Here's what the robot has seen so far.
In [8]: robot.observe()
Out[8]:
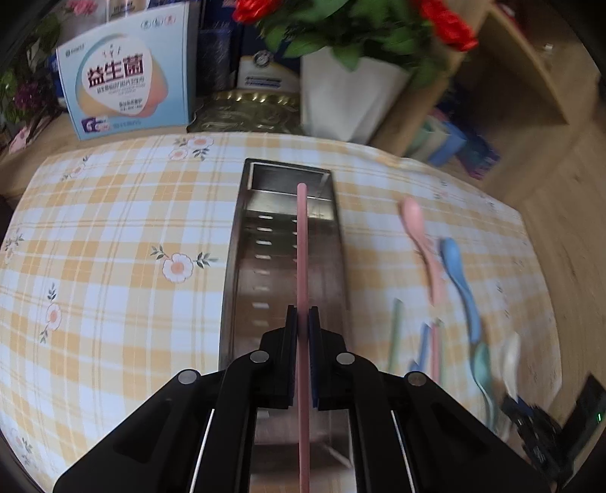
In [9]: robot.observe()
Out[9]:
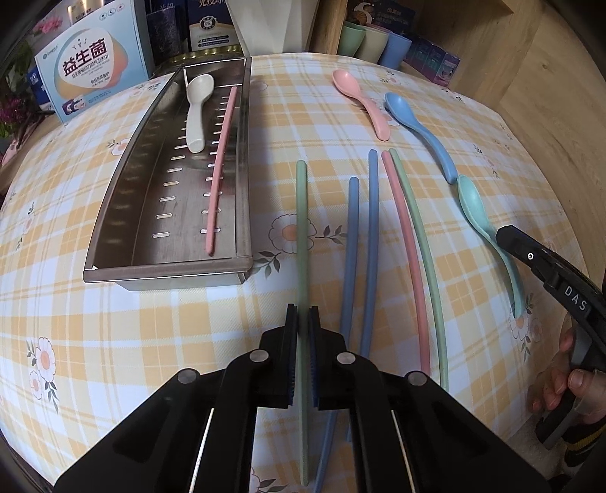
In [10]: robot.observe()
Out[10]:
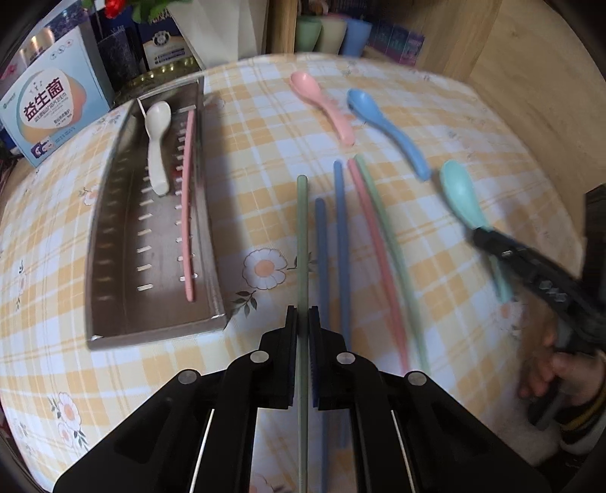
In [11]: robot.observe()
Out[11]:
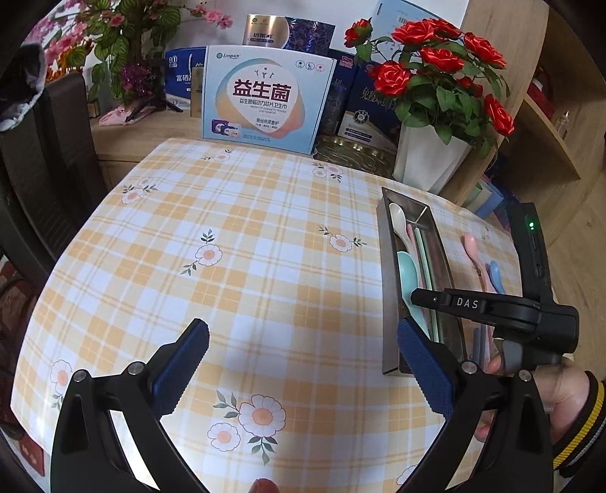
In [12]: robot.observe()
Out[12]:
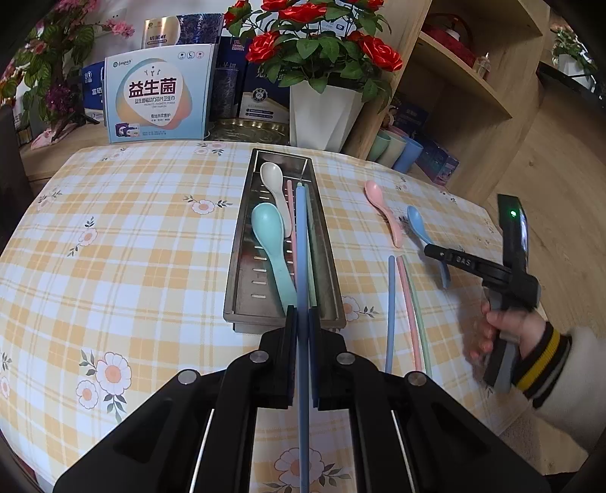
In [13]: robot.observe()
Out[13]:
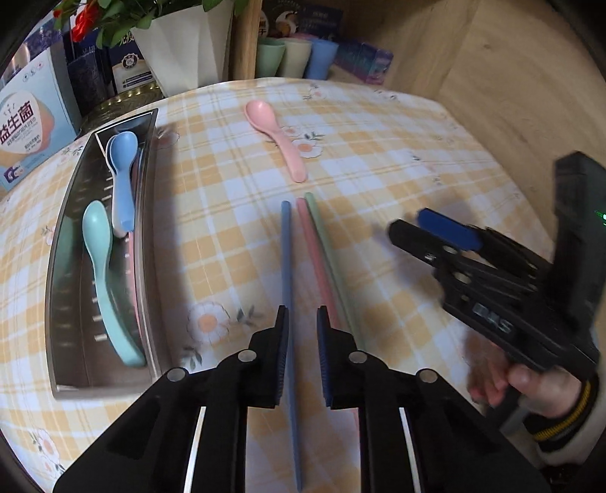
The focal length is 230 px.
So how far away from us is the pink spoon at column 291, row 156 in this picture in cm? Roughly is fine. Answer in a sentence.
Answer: The pink spoon at column 291, row 156 has a depth from the camera of 21 centimetres.
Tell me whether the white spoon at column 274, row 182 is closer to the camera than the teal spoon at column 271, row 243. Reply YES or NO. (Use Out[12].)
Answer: NO
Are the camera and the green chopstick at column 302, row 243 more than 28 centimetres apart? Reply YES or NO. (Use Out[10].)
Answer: NO
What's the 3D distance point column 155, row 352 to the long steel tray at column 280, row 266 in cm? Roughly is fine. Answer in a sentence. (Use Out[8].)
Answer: Point column 155, row 352 and the long steel tray at column 280, row 266 are 14 centimetres apart.
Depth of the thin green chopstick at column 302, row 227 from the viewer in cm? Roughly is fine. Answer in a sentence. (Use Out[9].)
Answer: Relative to the camera, the thin green chopstick at column 302, row 227 sits at a depth of 16 centimetres.
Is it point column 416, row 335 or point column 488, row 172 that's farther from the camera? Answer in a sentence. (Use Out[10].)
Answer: Between point column 488, row 172 and point column 416, row 335, the one that lies farther from the camera is point column 488, row 172.
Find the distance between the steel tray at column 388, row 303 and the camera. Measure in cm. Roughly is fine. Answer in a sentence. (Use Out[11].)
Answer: From the look of it, the steel tray at column 388, row 303 is 24 centimetres from the camera.
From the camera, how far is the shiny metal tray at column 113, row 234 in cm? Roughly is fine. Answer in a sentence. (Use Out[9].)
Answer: The estimated depth of the shiny metal tray at column 113, row 234 from the camera is 11 centimetres.
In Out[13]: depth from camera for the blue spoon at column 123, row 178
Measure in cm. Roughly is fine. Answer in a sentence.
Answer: Relative to the camera, the blue spoon at column 123, row 178 sits at a depth of 16 centimetres.
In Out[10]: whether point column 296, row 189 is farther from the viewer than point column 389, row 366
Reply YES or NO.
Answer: YES
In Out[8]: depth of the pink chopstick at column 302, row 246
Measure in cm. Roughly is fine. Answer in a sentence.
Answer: From where the picture was taken, the pink chopstick at column 302, row 246 is about 15 centimetres away.
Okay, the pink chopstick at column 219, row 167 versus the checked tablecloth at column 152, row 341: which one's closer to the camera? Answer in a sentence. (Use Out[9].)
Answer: Out of the pink chopstick at column 219, row 167 and the checked tablecloth at column 152, row 341, closest to the camera is the checked tablecloth.
